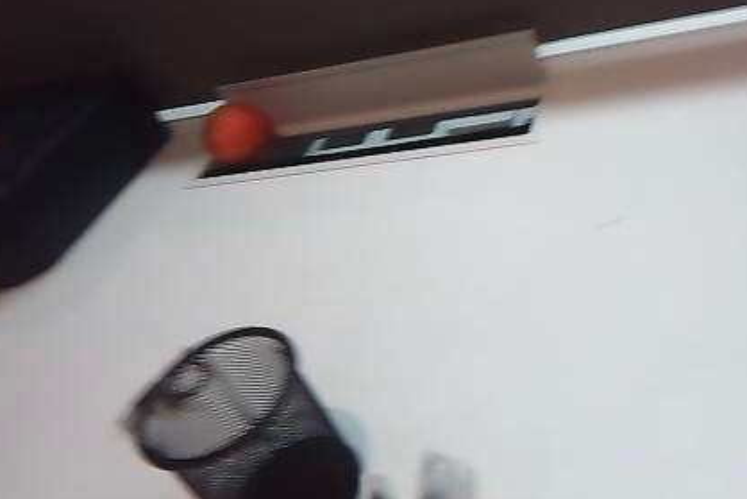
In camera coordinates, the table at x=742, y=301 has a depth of 492 mm.
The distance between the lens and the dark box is 774 mm.
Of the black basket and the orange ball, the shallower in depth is the black basket.
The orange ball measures 72 mm across.
